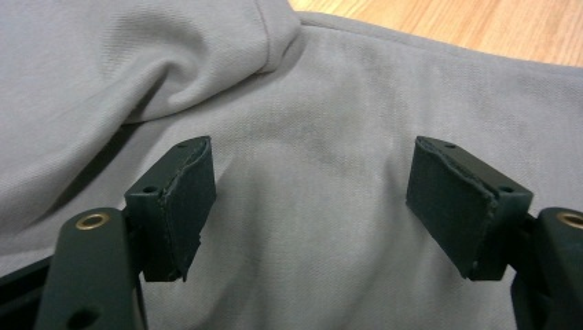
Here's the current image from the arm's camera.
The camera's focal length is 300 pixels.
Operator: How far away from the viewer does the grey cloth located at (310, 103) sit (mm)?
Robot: 154
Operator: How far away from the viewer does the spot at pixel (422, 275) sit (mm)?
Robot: 119
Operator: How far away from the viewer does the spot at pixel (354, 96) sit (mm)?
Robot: 160
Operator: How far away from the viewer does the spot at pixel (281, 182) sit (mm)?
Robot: 137
